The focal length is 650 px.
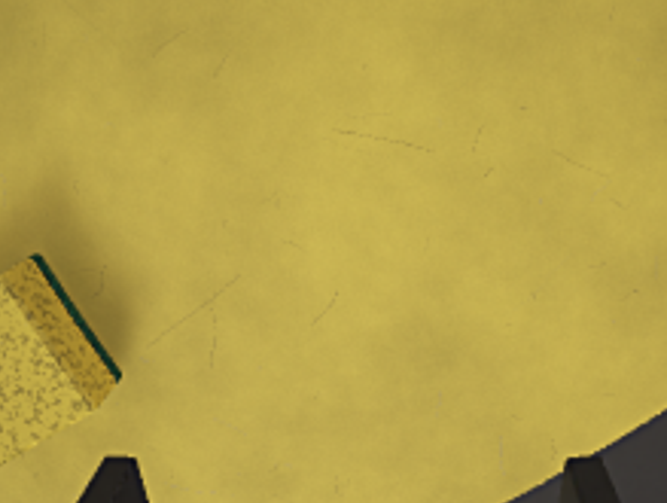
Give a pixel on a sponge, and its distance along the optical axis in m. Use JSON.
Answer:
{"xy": [4, 373], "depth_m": 0.234}

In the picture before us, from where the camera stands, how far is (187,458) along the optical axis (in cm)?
27.3

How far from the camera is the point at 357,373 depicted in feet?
0.832

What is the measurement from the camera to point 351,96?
22.4 centimetres

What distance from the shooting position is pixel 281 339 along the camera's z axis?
0.253m

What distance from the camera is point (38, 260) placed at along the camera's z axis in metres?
0.247

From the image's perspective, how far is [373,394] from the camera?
256mm
